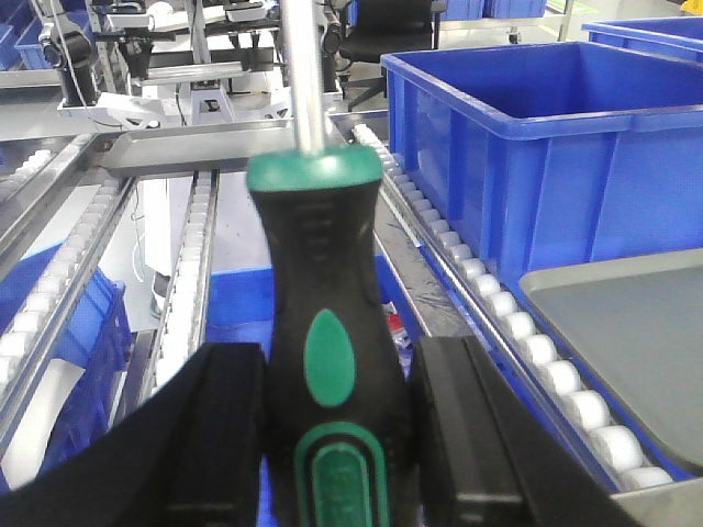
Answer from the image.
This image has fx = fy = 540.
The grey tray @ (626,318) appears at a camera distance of 480 mm.
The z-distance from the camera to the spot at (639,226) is 544 mm.
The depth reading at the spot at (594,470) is 362 mm.
